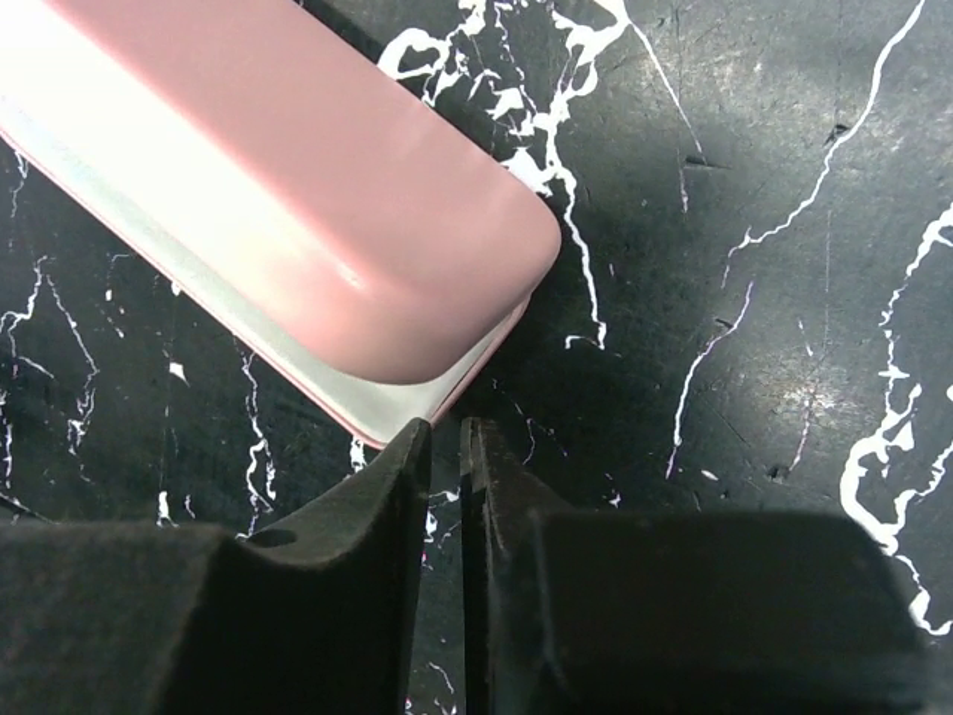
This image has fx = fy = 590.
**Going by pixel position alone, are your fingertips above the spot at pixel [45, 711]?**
Yes.

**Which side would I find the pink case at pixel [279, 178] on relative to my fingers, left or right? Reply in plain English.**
The pink case at pixel [279, 178]? left.

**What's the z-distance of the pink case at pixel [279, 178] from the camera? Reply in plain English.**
I'd say 7.3 centimeters.

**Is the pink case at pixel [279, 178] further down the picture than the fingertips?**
No.

